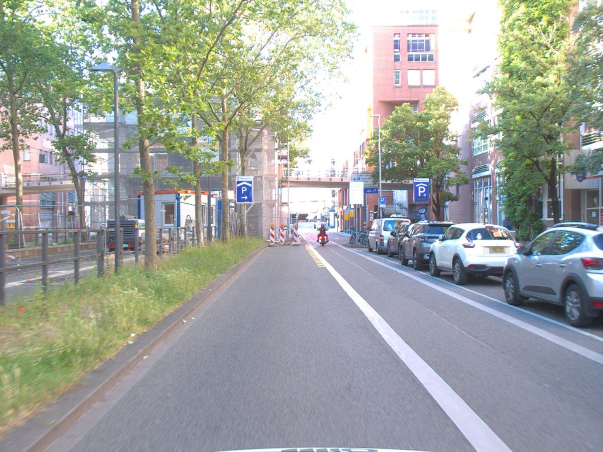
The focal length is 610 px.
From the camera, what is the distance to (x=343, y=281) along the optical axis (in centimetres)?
1663

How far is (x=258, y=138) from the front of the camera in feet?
145

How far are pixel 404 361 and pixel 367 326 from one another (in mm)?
2377

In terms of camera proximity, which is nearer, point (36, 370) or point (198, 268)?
point (36, 370)

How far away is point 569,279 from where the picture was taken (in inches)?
387

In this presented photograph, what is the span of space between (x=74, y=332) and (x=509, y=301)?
9.01m

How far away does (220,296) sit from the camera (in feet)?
42.9

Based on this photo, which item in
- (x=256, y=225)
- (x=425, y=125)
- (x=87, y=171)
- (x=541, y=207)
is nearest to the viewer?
(x=541, y=207)

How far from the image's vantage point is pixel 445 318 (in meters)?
10.2

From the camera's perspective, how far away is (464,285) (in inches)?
628

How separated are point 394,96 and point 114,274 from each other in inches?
2286

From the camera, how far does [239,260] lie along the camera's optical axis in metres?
23.2

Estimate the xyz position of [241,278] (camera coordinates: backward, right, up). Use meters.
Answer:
(-17.45, -1.73, -1.43)

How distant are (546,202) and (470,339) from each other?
73.8ft

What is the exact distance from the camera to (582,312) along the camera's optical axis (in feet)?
31.1

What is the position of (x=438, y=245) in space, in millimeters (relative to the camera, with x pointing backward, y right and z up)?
(-18460, 4134, -553)

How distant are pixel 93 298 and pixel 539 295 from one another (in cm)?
771

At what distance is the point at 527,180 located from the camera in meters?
26.0

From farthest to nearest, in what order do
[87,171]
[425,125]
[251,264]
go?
[87,171] → [425,125] → [251,264]

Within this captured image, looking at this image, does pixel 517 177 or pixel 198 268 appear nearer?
pixel 198 268

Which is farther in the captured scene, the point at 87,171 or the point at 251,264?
the point at 87,171

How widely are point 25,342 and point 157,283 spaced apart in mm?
4630

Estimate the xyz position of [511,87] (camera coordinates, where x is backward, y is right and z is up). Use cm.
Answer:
(-2398, 829, 520)
